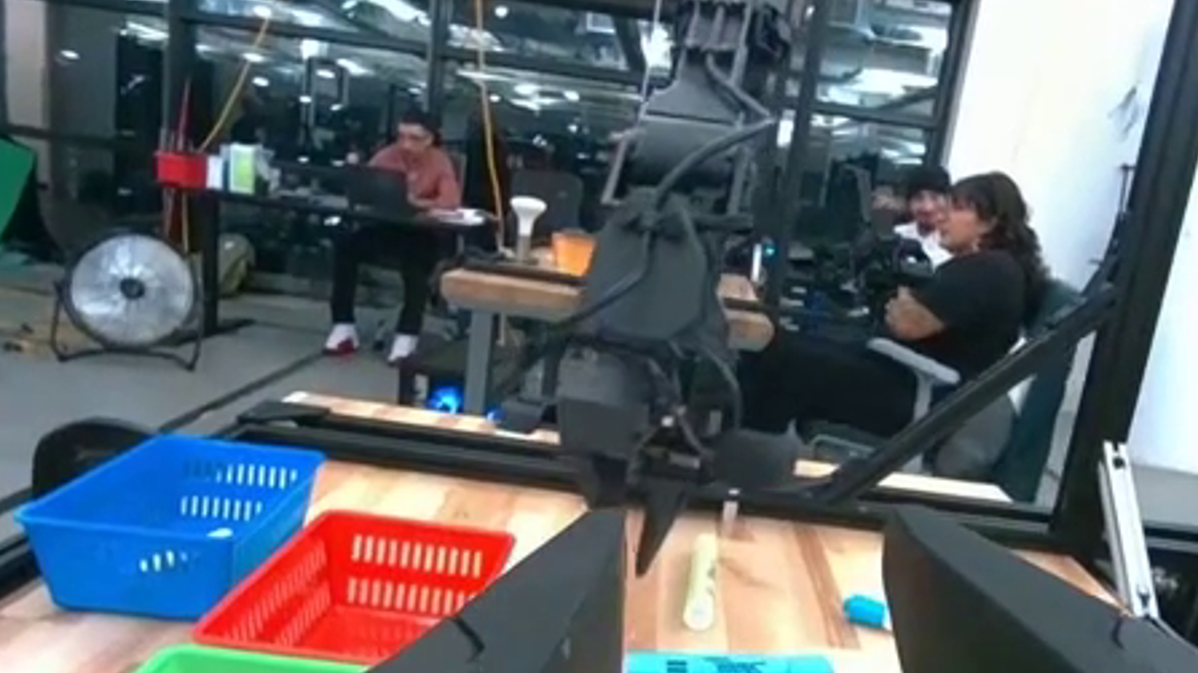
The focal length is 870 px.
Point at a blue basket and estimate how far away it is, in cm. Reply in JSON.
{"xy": [162, 497], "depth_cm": 57.6}
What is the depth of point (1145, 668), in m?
0.066
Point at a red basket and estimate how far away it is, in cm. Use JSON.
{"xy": [371, 577], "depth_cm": 51.0}
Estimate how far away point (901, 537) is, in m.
0.100
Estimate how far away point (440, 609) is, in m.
0.511
